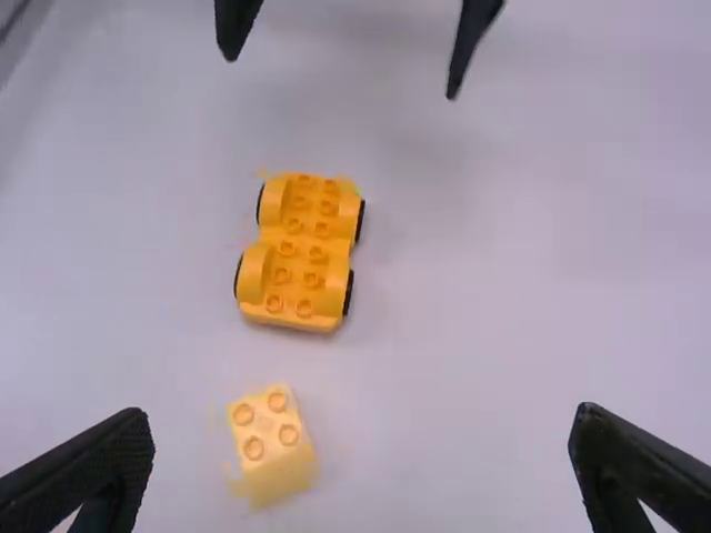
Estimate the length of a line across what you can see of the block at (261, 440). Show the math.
Physical size ≈ 5.0 cm
Edges: (244, 396), (285, 499)
Apparent size = √((285 − 244)² + (499 − 396)²) = 111 px
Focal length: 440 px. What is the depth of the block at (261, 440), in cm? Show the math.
Depth = focal length × physical size ÷ apparent size = 440 × 5.0 ÷ 111 = 19.8 cm
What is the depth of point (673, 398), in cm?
24.8
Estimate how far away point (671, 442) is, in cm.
23.6
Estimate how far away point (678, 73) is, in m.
0.389
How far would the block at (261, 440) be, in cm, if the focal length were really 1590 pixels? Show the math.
Depth = focal length × physical size ÷ apparent size = 1590 × 5.0 ÷ 111 = 71.6 cm
